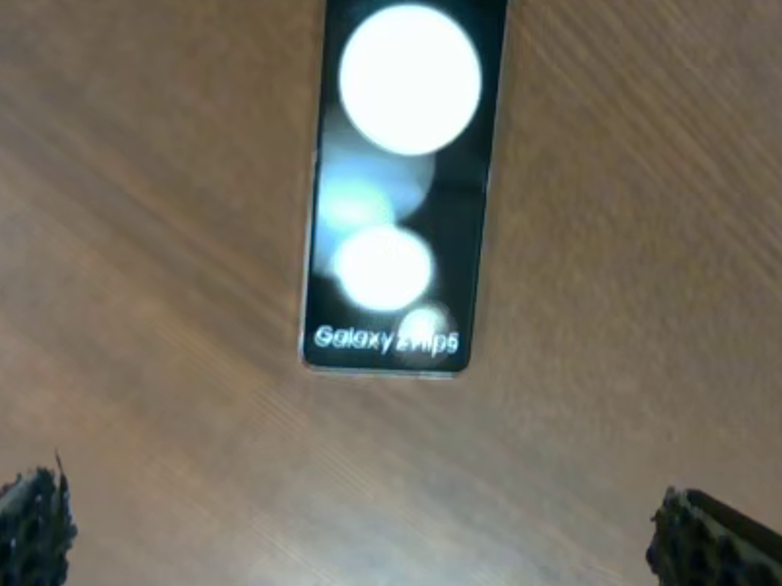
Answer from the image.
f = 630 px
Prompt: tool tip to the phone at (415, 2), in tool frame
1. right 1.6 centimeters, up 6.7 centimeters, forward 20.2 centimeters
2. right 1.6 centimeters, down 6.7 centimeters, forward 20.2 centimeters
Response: 1

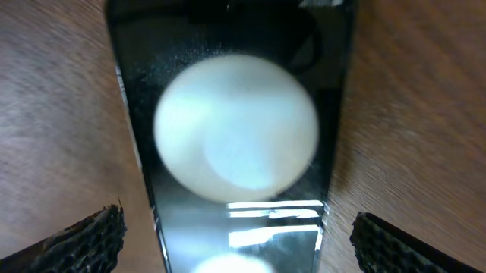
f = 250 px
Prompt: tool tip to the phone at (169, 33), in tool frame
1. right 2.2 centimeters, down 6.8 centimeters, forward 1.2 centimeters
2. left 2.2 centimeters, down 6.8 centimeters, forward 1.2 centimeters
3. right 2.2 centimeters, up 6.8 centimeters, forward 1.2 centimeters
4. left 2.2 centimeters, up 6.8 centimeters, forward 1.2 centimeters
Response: 4

